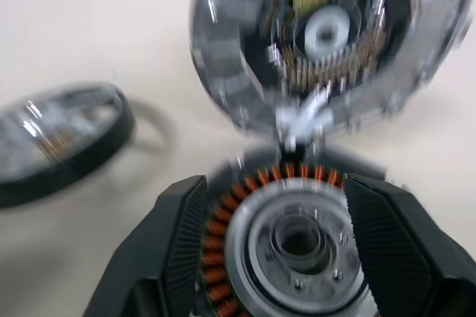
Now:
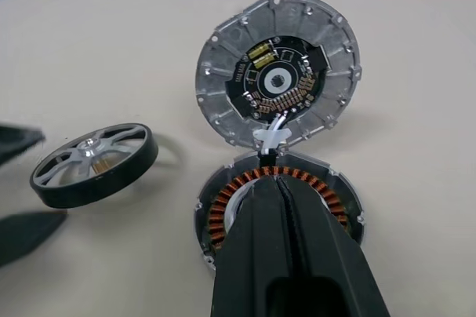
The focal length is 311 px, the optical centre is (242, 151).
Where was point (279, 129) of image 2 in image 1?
[316, 109]
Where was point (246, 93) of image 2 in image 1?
[272, 48]
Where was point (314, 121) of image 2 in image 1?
[371, 100]
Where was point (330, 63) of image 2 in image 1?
[421, 5]
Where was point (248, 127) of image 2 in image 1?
[269, 102]
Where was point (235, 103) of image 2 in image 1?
[253, 62]
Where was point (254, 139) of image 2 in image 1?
[276, 121]
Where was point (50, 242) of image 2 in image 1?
out of view
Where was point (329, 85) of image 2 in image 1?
[410, 44]
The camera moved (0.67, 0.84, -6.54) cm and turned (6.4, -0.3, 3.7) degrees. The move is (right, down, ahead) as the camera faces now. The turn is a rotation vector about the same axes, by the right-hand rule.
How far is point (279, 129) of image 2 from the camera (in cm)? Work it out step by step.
In image 1: (316, 109)
Lens distortion: small
Without the rotation = (316, 109) rotated by (-6.4, 0.3, -3.7) degrees = (315, 139)
Parallax in x = 315 - 279 = 36 px
Pixels from centre = 315 - 242 = 73 px
Depth = (focal length · move right - pixels from centre · move ahead) / parallax = (311 · 0.67 - 73 · (-6.54)) / 36 = (208.37 - (-477.42)) / 36 = 685.79 / 36 = 19.0 cm
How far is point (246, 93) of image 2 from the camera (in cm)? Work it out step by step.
In image 1: (272, 48)
Lens distortion: small
Without the rotation = (272, 48) rotated by (-6.4, 0.3, -3.7) degrees = (267, 84)
Parallax in x = 267 - 246 = 21 px
Pixels from centre = 267 - 242 = 25 px
Depth = (focal length · move right - pixels from centre · move ahead) / parallax = (311 · 0.67 - 25 · (-6.54)) / 21 = (208.37 - (-163.5)) / 21 = 371.87 / 21 = 17.7 cm
